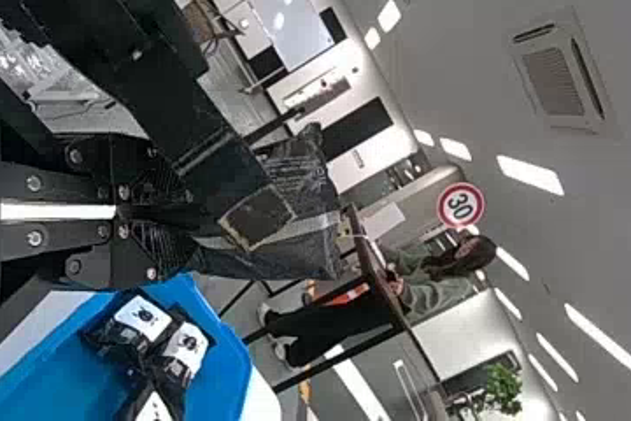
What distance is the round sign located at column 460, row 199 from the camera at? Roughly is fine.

The depth is 373 cm.

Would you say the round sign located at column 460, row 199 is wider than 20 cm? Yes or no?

yes

